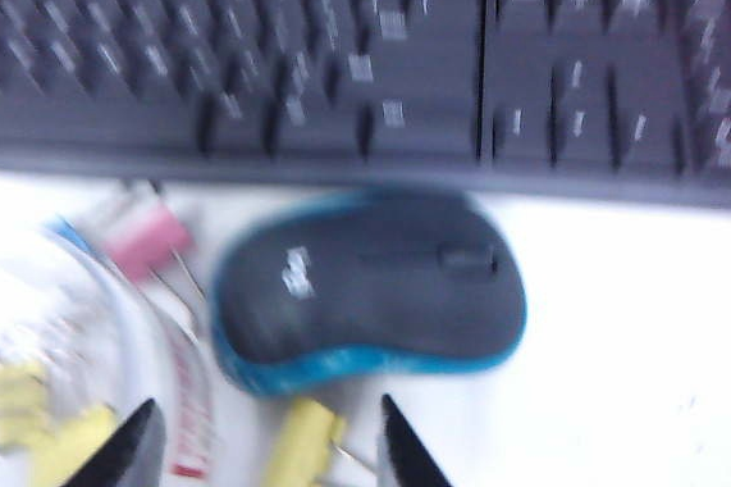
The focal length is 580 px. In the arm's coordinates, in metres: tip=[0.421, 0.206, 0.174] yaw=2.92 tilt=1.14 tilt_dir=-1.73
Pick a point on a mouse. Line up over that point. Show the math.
Mouse: pixel (374, 281)
Where the gripper would land: (335, 476)
Gap right in the picture ≈ 0.014 m
Gap up in the picture ≈ 0.043 m
Picture right, in the arm's axes = (cos(yaw), sin(yaw)) = (cos(2.92), sin(2.92)) = (-0.976, 0.220)
Picture up, in the arm's axes = (-sin(yaw), cos(yaw)) = (-0.220, -0.976)
Move = gap right * picture right + gap up * picture up = 0.014 * (-0.976, 0.220) + 0.043 * (-0.220, -0.976) = (-0.023, -0.039) m
Goal = tip + move = (0.421, 0.206) + (-0.023, -0.039) = (0.398, 0.167) m
Length of the move = sqrt((-0.023)^2 + (-0.039)^2) = 0.045 m
Lined up to begin with (within 0.02 m)? 0.045 >= 0.02, so no
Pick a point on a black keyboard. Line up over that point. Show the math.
Black keyboard: pixel (305, 32)
Where the gripper would land: (335, 476)
Gap right in the picture ≈ -0.011 m
Gap up in the picture ≈ 0.148 m
Picture right, in the arm's axes = (cos(yaw), sin(yaw)) = (cos(2.92), sin(2.92)) = (-0.976, 0.220)
Picture up, in the arm's axes = (-sin(yaw), cos(yaw)) = (-0.220, -0.976)
Move = gap right * picture right + gap up * picture up = -0.011 * (-0.976, 0.220) + 0.148 * (-0.220, -0.976) = (-0.022, -0.147) m
Goal = tip + move = (0.421, 0.206) + (-0.022, -0.147) = (0.399, 0.059) m
Length of the move = sqrt((-0.022)^2 + (-0.147)^2) = 0.149 m
Lined up to begin with (within 0.02 m)? 0.149 >= 0.02, so no
